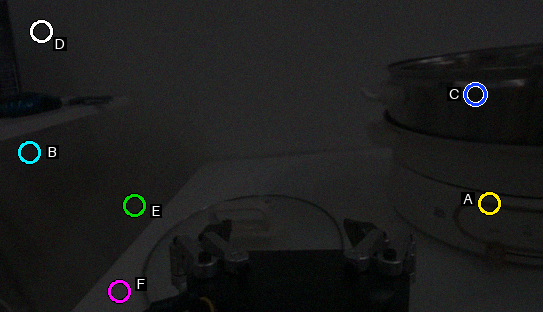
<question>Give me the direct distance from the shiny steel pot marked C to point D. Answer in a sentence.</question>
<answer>A string stretched from the shiny steel pot marked C to point D would measure 93.6 cm.</answer>
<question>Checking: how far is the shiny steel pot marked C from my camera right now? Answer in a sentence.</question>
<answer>The image puts the shiny steel pot marked C at a depth of 26.6 cm.</answer>
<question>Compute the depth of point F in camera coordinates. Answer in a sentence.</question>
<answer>The distance between the lens and point F is 36.0 cm.</answer>
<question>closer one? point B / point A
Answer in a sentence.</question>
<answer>Out of point B and point A, closest to the camera is point A.</answer>
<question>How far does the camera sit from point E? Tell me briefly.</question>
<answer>Point E appears at a camera distance of 85.6 cm.</answer>
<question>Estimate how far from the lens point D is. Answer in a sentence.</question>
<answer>Looking through the camera, point D is about 70.2 cm away.</answer>
